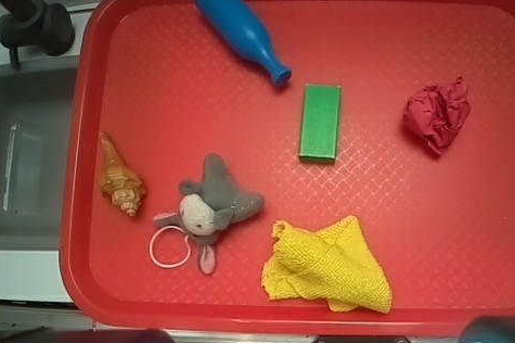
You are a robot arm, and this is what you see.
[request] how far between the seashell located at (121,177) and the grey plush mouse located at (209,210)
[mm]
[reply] About 78 millimetres, straight-line.
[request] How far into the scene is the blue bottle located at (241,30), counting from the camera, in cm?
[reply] It's roughly 28.5 centimetres from the lens.
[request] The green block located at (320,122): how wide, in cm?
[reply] About 3.0 centimetres across.
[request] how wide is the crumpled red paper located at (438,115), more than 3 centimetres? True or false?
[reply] True.
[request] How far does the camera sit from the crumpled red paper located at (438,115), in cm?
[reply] The camera is 27.2 centimetres from the crumpled red paper located at (438,115).
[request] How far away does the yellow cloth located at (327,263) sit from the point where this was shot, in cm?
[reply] 25.0 centimetres.
